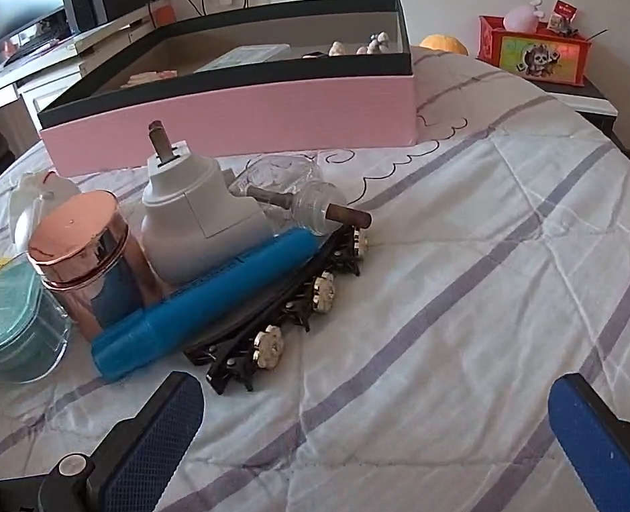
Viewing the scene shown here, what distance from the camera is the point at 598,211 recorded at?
6.85 inches

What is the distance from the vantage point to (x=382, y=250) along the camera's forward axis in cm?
17.7

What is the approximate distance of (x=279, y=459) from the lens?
0.118 meters

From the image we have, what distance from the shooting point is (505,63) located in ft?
3.458

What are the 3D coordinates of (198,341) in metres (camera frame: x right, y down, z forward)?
(-0.045, 0.032, 0.153)

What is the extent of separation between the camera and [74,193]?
21.6 cm

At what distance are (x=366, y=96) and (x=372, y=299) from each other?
128 millimetres

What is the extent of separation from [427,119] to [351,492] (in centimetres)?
23.4

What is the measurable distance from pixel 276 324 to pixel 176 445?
0.218ft

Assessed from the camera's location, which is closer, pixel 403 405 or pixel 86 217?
pixel 403 405

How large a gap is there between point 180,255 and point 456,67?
298mm

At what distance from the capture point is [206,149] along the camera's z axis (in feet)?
0.868

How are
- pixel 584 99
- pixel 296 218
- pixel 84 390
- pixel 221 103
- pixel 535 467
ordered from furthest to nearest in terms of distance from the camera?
1. pixel 584 99
2. pixel 221 103
3. pixel 296 218
4. pixel 84 390
5. pixel 535 467

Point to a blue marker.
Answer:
(206, 315)

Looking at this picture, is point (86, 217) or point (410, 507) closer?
point (410, 507)

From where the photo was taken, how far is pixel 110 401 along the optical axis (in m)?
0.141

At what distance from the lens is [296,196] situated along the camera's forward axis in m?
0.194

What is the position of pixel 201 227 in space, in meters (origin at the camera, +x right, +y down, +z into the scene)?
(-0.047, -0.012, 0.168)
